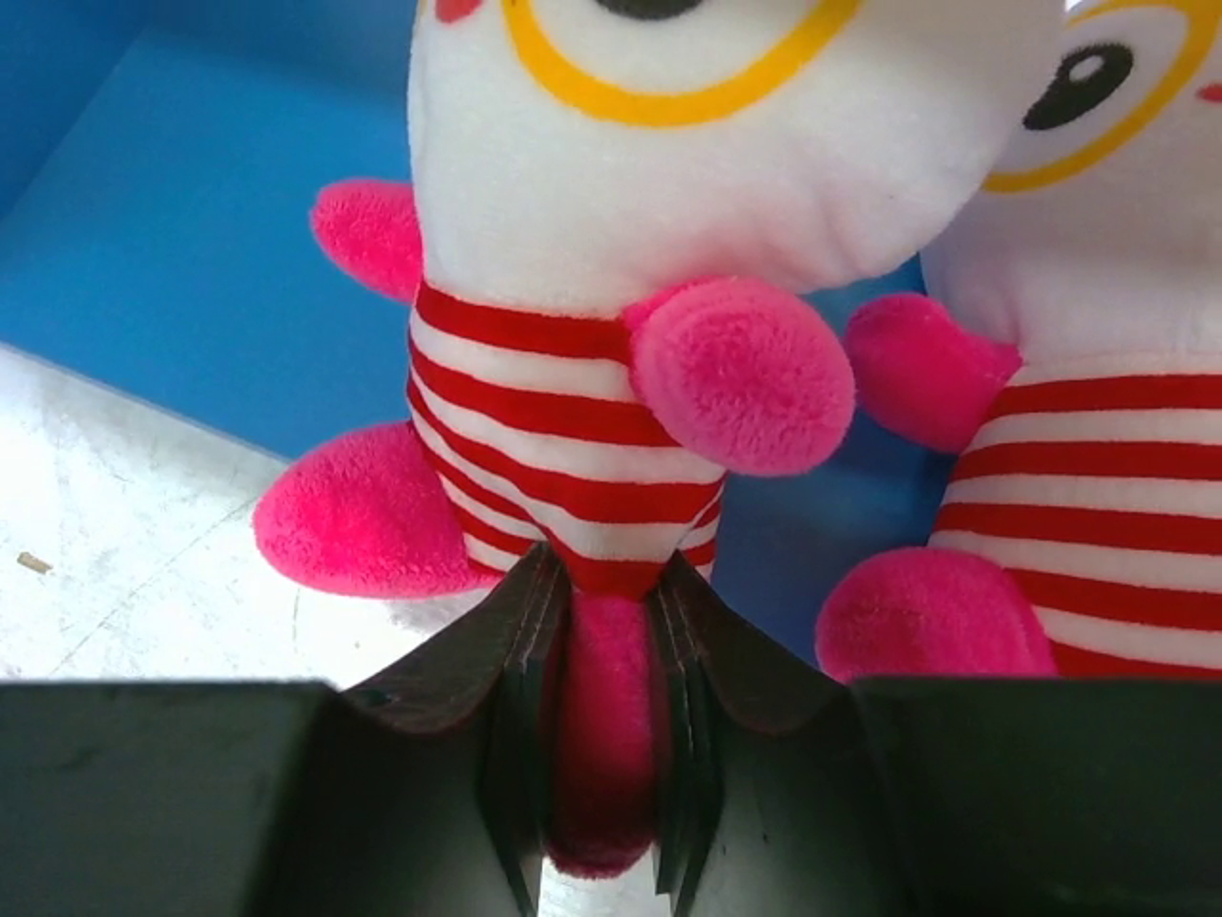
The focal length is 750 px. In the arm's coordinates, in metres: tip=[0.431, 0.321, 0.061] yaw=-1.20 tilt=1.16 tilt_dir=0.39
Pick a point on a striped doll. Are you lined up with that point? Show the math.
Striped doll: at (642, 172)
Going straight down, the gripper lands at: (592, 550)
Error right in the image: about 0.010 m
Error up in the image: about 0.040 m
Image right, in the arm's axes = (cos(yaw), sin(yaw)) = (cos(-1.20), sin(-1.20)) = (0.362, -0.932)
Image up, in the arm's axes = (-sin(yaw), cos(yaw)) = (0.932, 0.362)
Move = error right * image right + error up * image up = 0.010 * (0.362, -0.932) + 0.040 * (0.932, 0.362) = (0.041, 0.005) m
New position = tip + move = (0.431, 0.321) + (0.041, 0.005) = (0.472, 0.326) m
Distance to move = sqrt(0.041^2 + 0.005^2) = 0.041 m
Lined up (within 0.02 m)? 0.041 >= 0.02, so no
